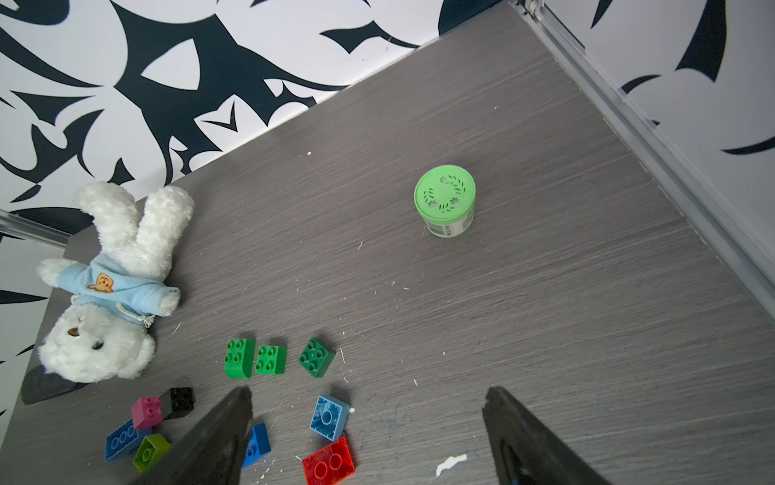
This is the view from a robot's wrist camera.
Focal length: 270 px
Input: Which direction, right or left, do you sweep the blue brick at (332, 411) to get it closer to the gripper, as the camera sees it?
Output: right
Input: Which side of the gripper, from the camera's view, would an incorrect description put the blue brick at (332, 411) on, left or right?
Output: right
